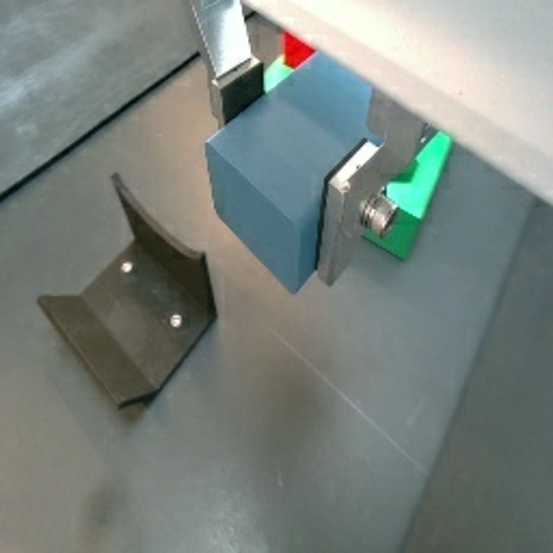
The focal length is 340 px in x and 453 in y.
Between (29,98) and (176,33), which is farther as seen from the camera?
(176,33)

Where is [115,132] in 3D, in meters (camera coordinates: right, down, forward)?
(-0.211, -0.147, 0.458)

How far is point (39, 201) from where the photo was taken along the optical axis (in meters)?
0.401

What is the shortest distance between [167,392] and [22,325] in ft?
0.527

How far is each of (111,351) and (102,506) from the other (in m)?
0.093

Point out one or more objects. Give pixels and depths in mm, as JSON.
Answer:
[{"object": "red cube", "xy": [297, 52], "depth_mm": 423}, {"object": "board", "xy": [417, 184], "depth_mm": 336}]

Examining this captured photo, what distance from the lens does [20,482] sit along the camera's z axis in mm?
265

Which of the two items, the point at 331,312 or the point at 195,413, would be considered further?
the point at 331,312

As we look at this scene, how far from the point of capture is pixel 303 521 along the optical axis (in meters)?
0.249

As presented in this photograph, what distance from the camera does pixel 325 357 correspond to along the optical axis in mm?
309

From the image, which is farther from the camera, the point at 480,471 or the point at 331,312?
the point at 331,312

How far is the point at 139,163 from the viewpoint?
43.1cm

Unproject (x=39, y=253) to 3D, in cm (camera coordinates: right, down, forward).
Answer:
(-25.2, -1.9, 36.6)

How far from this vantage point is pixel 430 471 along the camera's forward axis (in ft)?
0.865

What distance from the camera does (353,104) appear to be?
0.440 ft

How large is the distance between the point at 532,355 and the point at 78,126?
533mm

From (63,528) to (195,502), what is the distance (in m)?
0.098

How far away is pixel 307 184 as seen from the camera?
0.378ft
